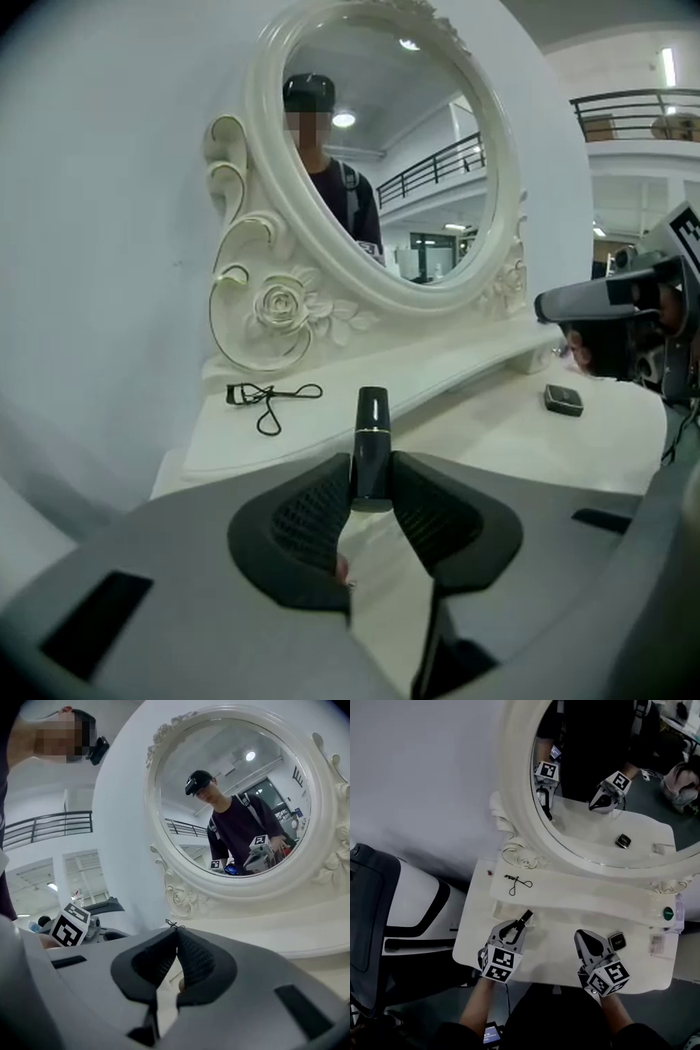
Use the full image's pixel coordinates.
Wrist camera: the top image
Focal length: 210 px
For the black tube at (373, 432), the width is 1.9 cm.
The black tube at (373, 432) has a depth from the camera of 10.8 cm.
